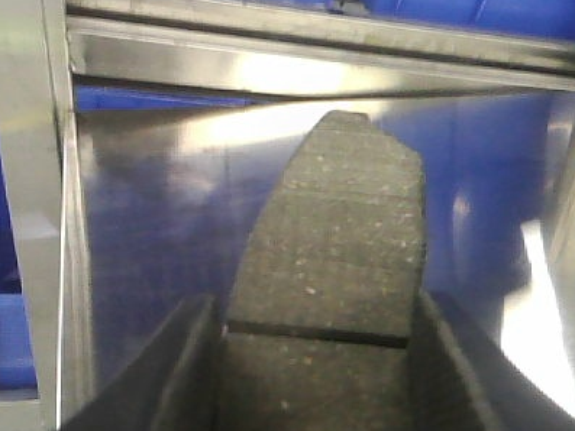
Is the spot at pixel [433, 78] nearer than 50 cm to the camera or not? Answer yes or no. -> no
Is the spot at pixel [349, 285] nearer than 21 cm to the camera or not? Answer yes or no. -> yes
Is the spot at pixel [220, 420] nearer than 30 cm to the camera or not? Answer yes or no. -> yes
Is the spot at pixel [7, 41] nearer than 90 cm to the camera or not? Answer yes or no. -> yes
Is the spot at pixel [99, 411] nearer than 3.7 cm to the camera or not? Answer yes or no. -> no
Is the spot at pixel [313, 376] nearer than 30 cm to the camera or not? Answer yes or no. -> yes
